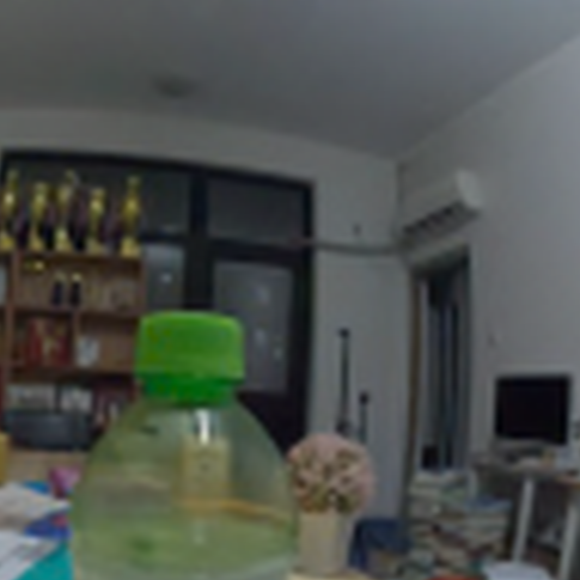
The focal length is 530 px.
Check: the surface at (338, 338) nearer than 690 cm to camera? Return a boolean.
true
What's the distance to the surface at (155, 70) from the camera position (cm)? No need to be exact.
I'd say 318 cm.
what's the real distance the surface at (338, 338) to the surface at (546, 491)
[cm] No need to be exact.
Roughly 195 cm.
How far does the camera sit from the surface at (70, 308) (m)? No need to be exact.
About 3.03 m.
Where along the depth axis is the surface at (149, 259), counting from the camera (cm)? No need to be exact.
Looks like 357 cm.
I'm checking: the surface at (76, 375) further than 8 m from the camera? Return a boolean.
false
